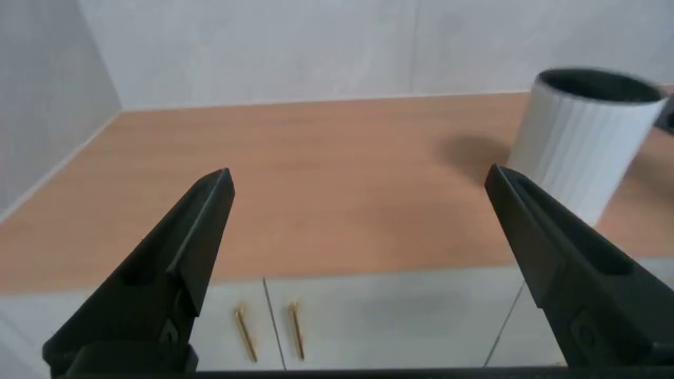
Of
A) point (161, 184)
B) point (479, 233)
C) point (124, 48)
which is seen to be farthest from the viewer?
point (124, 48)

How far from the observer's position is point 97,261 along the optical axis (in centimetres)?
46.1

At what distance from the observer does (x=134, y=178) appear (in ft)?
2.055

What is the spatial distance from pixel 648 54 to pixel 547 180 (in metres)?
0.835

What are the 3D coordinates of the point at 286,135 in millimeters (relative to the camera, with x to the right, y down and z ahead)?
(-113, -127, 767)

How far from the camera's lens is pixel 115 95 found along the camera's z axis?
874mm

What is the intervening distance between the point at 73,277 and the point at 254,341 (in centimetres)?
28.1

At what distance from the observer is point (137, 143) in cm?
74.1

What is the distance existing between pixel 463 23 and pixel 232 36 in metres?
0.577

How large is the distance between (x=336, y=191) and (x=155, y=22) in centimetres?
61.7

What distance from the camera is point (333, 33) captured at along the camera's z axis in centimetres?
84.1

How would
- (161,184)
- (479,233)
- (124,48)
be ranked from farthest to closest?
(124,48)
(161,184)
(479,233)

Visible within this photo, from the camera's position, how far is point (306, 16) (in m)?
0.812

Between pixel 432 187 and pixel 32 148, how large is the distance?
0.731 meters

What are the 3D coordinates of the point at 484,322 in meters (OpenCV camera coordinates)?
(0.263, 0.233, 0.604)

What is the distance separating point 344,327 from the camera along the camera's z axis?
56.7 centimetres

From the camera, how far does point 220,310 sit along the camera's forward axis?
492mm

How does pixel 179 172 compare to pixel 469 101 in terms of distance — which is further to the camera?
pixel 469 101

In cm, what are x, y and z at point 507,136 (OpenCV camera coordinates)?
(37.3, -12.3, 75.0)

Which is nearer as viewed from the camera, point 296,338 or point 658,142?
point 296,338

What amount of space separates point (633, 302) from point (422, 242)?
419 mm

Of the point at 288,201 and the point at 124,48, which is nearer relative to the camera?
the point at 288,201

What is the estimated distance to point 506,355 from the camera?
704 millimetres
